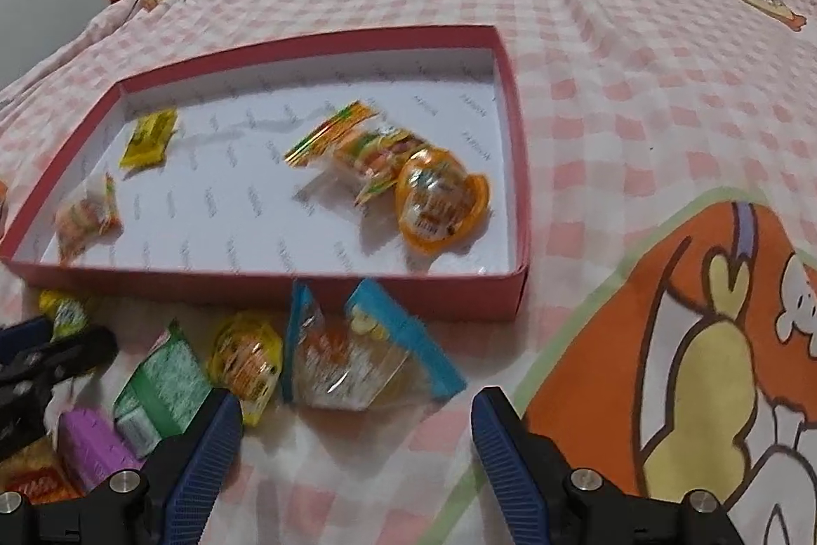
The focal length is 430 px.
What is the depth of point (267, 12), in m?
0.386
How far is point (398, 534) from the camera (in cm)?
11.9
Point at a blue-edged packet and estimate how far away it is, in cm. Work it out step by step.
Position in the image: (375, 357)
Opposite edges: (369, 279), (373, 408)
Size in the image = sqrt((373 - 369)^2 + (408 - 279)^2) = 129 px
Real size ≈ 3.9 cm
Depth = focal length * real size / size in the image = 430 * 3.9 / 129 = 13.0 cm
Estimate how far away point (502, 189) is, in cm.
18.0
